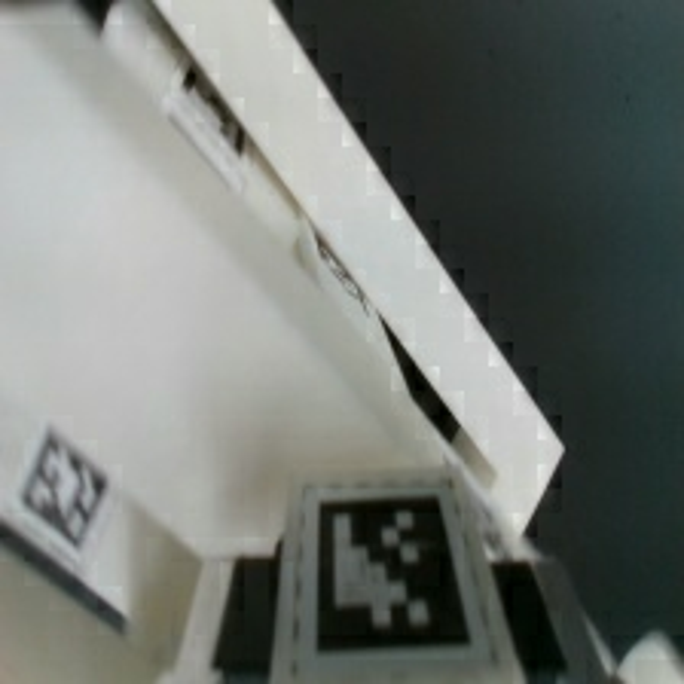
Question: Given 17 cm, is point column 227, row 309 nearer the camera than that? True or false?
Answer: True

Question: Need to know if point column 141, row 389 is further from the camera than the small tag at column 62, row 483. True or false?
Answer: False

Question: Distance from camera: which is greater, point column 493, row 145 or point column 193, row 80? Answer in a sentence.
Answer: Point column 493, row 145 is deeper.

